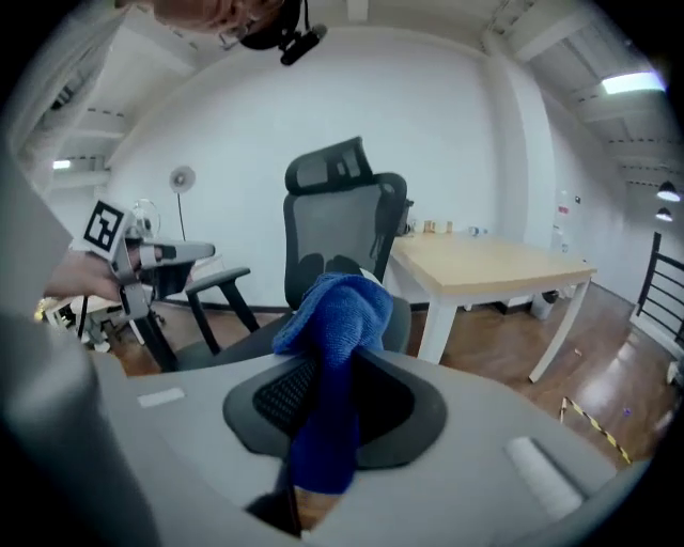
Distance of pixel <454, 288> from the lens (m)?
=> About 0.289m from the camera.
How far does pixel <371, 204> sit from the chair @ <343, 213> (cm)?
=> Looks like 9.3cm.
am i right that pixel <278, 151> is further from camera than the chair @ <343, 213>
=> yes
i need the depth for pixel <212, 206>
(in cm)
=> Estimated at 113.4cm.
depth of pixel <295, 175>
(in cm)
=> Pixel <295, 175> sits about 50.5cm away.
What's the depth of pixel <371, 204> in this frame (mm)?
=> I'd say 429mm.
